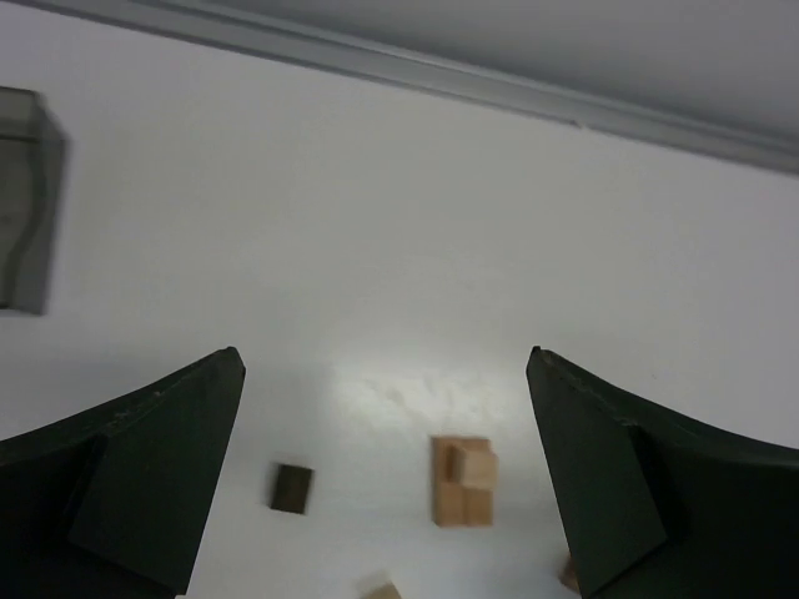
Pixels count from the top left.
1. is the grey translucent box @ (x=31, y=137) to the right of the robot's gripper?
No.
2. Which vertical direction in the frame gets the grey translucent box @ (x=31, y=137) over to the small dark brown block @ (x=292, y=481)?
Down.
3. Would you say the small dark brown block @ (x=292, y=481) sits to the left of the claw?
Yes.
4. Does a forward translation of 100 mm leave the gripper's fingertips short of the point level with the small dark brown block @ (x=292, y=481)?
No.
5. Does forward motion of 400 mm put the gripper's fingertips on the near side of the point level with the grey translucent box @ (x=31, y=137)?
No.
